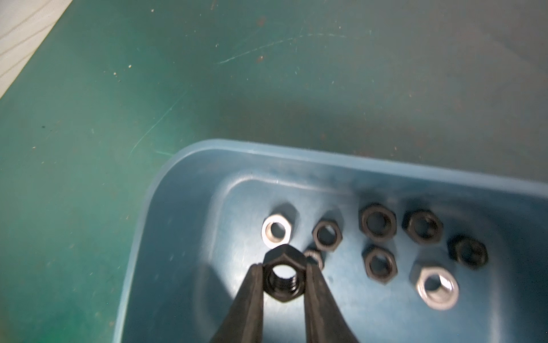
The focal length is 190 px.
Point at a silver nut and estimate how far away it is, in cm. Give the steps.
Pixel: (440, 298)
Opposite edges: (431, 307), (444, 268)
Apparent span = sqrt((444 - 431)^2 + (307 - 268)^2) = 41 px
Physical span ≈ 2.6 cm
Depth = focal length * physical span / apparent span = 190 * 2.6 / 41 = 12.0 cm
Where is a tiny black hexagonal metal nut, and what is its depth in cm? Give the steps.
Pixel: (383, 275)
Opposite edges: (365, 268), (395, 261)
Apparent span = sqrt((395 - 365)^2 + (268 - 261)^2) = 31 px
Physical span ≈ 2.1 cm
Depth = focal length * physical span / apparent span = 190 * 2.1 / 31 = 12.9 cm
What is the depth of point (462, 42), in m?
0.16
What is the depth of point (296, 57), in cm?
18.6
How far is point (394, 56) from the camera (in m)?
0.17
